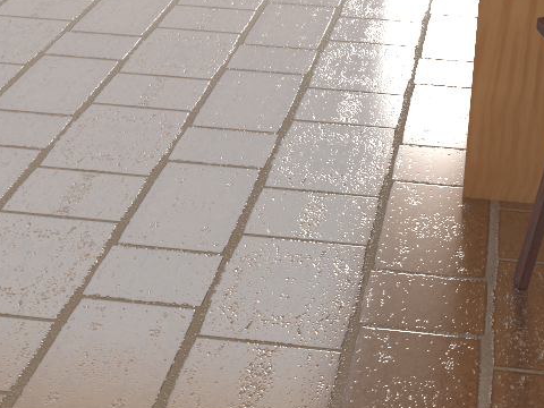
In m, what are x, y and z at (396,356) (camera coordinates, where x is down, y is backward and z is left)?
(0.42, -2.73, -0.34)

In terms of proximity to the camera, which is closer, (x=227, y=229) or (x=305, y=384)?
(x=305, y=384)

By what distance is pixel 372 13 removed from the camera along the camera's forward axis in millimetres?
4907

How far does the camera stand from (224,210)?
339cm

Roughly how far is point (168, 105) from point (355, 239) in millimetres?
1200

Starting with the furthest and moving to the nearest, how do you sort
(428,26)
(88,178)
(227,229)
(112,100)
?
(428,26) > (112,100) > (88,178) > (227,229)

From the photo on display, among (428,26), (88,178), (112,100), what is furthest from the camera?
(428,26)

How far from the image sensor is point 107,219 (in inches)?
132

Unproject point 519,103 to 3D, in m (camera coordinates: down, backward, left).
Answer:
(-0.33, -3.20, -0.80)

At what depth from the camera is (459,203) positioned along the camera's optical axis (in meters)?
3.39

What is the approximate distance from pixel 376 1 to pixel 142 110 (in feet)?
5.18

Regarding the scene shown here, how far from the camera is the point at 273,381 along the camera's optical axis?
267 cm

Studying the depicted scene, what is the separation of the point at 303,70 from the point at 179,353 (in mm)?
1881

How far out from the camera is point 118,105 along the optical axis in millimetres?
4078

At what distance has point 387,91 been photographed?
163 inches

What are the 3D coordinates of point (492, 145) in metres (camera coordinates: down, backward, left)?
(-0.19, -3.29, -0.73)

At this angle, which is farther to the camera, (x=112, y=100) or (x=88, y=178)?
(x=112, y=100)

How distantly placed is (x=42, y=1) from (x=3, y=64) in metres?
0.76

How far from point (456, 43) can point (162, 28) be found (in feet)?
4.50

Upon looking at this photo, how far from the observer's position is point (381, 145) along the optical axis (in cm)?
375

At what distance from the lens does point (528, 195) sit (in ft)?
11.0

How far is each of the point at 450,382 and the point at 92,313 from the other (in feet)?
3.41

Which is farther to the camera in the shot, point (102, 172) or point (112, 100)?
point (112, 100)
